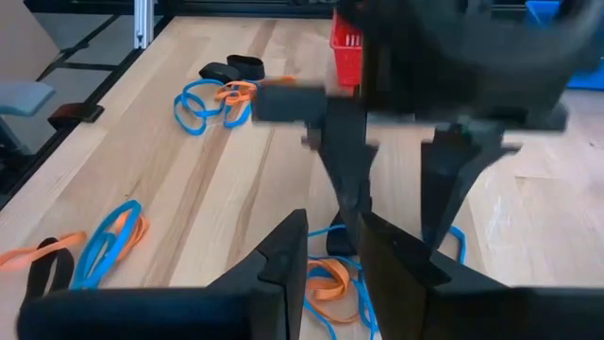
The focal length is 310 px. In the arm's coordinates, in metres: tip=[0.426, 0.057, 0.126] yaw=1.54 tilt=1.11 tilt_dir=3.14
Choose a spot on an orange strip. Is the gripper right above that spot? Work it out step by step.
Orange strip: pixel (327, 289)
Where the gripper would land: (331, 330)
Error right in the picture ≈ -0.001 m
Error up in the picture ≈ 0.026 m
Picture right, in the arm's axes = (cos(yaw), sin(yaw)) = (cos(1.54), sin(1.54)) = (0.031, 1.000)
Picture up, in the arm's axes = (-sin(yaw), cos(yaw)) = (-1.000, 0.031)
Move = error right × picture right + error up × picture up = -0.001 × (0.031, 1.000) + 0.026 × (-1.000, 0.031) = (-0.026, 0.000) m
Target = tip + move = (0.426, 0.057) + (-0.026, 0.000) = (0.400, 0.057) m
Distance to move = √((-0.026)² + 0.000²) = 0.026 m
Lined up (within 0.02 m)? 0.026 ≥ 0.02, so no
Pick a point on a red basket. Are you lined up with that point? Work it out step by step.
Red basket: pixel (346, 36)
Where the gripper would land: (331, 330)
Error right in the picture ≈ 0.044 m
Error up in the picture ≈ 0.367 m
Picture right, in the arm's axes = (cos(yaw), sin(yaw)) = (cos(1.54), sin(1.54)) = (0.031, 1.000)
Picture up, in the arm's axes = (-sin(yaw), cos(yaw)) = (-1.000, 0.031)
Move = error right × picture right + error up × picture up = 0.044 × (0.031, 1.000) + 0.367 × (-1.000, 0.031) = (-0.366, 0.055) m
Target = tip + move = (0.426, 0.057) + (-0.366, 0.055) = (0.060, 0.112) m
Distance to move = √((-0.366)² + 0.055²) = 0.370 m
Lined up (within 0.02 m)? 0.370 ≥ 0.02, so no
